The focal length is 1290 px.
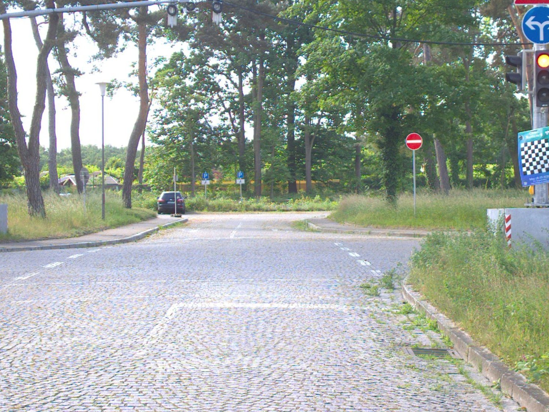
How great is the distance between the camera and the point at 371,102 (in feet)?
160

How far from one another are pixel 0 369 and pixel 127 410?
102 inches

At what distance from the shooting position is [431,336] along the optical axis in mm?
14090

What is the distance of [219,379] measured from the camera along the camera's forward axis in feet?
33.3

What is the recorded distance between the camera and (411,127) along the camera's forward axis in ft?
166

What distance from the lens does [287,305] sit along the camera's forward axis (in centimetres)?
1682

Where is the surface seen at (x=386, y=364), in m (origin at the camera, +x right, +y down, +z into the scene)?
(0.99, 1.39, 11.41)

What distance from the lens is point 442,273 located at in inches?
697

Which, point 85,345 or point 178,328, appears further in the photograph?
point 178,328

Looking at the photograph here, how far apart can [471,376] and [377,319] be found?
4.36m

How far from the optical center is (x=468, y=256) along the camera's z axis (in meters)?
16.9

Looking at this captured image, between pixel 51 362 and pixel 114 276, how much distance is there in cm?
1129

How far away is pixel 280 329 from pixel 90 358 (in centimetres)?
312

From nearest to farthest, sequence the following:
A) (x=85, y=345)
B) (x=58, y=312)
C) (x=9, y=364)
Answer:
(x=9, y=364) → (x=85, y=345) → (x=58, y=312)

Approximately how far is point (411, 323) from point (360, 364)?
390 cm

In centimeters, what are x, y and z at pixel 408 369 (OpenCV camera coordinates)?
(117, 142, 1129)

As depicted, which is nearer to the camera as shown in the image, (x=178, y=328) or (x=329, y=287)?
(x=178, y=328)

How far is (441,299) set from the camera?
16189 millimetres

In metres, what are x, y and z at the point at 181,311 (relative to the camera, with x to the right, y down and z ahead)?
(-1.15, 1.28, 15.80)

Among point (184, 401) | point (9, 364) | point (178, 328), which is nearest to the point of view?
point (184, 401)

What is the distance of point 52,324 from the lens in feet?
48.4

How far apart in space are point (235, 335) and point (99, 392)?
3835 millimetres

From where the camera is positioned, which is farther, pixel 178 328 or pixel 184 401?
pixel 178 328
